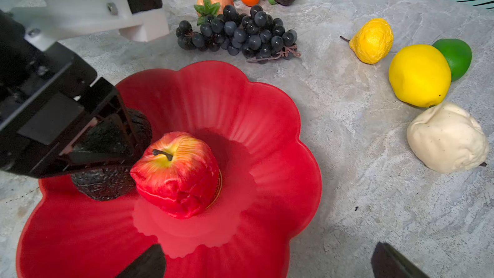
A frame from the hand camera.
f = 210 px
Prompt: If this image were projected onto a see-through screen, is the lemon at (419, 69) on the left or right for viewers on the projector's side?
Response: right

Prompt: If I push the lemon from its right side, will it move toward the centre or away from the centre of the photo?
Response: toward the centre

